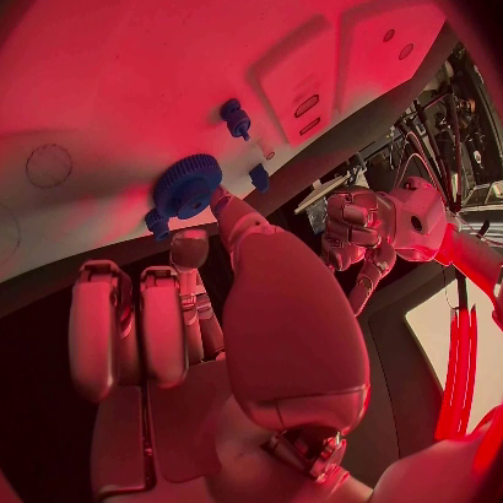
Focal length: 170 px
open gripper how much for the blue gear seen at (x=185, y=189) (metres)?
About 0.055 meters across.
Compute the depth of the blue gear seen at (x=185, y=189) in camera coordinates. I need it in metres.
It's 0.117 meters away.
